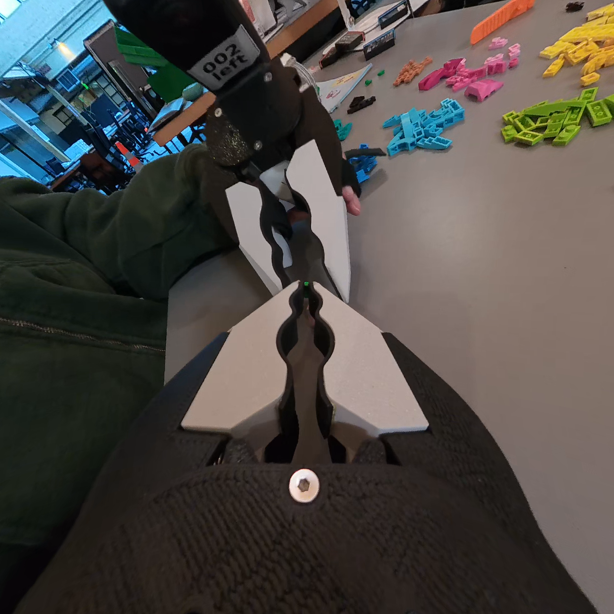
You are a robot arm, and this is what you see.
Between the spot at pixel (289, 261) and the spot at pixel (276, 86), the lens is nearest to the spot at pixel (276, 86).
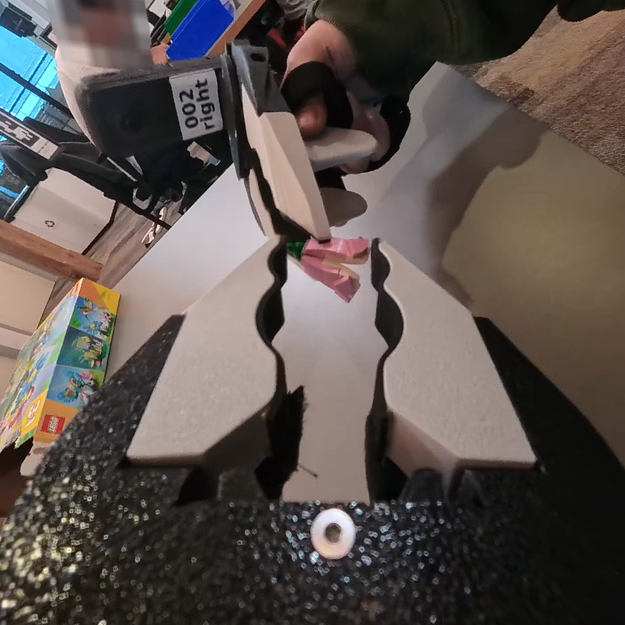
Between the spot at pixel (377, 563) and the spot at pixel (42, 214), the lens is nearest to the spot at pixel (377, 563).
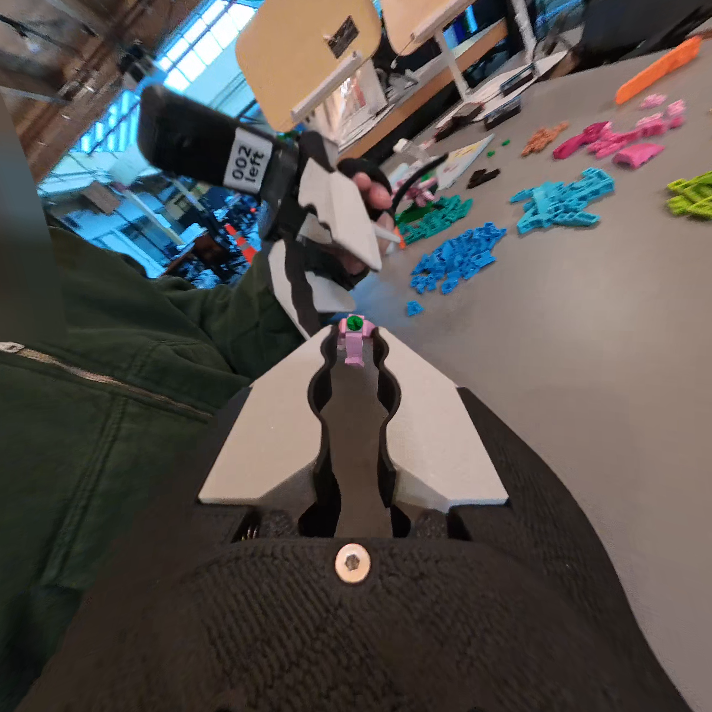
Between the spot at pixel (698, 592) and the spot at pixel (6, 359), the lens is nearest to the spot at pixel (698, 592).
